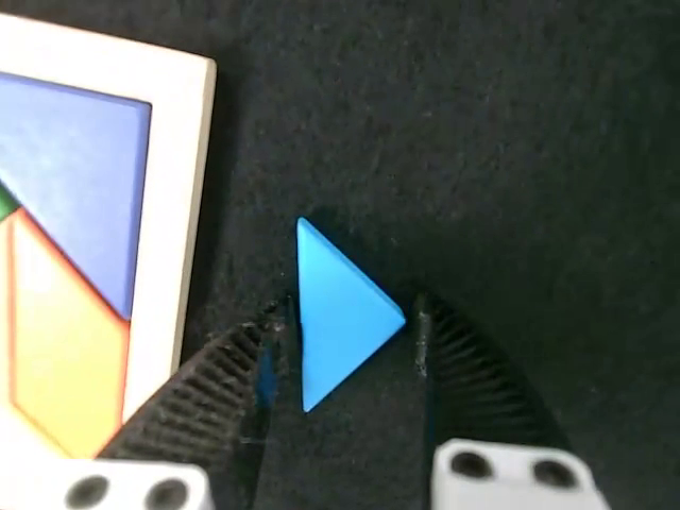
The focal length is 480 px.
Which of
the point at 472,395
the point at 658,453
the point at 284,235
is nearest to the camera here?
the point at 472,395

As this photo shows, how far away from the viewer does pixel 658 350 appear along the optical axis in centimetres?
12.4

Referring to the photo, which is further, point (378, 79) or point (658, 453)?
point (658, 453)

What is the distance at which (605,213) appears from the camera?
0.112 m

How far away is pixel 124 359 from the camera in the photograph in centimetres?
11.5

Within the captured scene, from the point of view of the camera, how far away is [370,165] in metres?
0.108

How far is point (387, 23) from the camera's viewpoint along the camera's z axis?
99mm

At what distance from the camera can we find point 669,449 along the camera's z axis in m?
0.135

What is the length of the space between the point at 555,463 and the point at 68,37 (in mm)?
116

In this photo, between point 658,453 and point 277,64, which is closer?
point 277,64

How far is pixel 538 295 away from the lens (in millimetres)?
119

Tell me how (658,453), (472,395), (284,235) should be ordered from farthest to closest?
(658,453) > (284,235) > (472,395)

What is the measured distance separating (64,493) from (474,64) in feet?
0.348

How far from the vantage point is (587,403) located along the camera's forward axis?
0.129 meters

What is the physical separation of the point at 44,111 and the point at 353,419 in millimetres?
102

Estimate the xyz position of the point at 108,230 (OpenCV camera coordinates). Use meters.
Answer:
(-0.049, -0.004, 0.105)

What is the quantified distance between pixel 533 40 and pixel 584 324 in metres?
0.069

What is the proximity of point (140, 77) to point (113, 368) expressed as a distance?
6.7cm

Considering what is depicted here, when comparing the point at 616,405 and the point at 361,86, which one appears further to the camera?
the point at 616,405

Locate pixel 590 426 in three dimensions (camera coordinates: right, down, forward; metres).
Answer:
(0.069, 0.049, 0.131)

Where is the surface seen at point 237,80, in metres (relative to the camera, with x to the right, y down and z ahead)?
(-0.020, -0.035, 0.102)

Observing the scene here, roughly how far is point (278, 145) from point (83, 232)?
46 mm

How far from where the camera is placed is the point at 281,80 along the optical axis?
4.01 inches
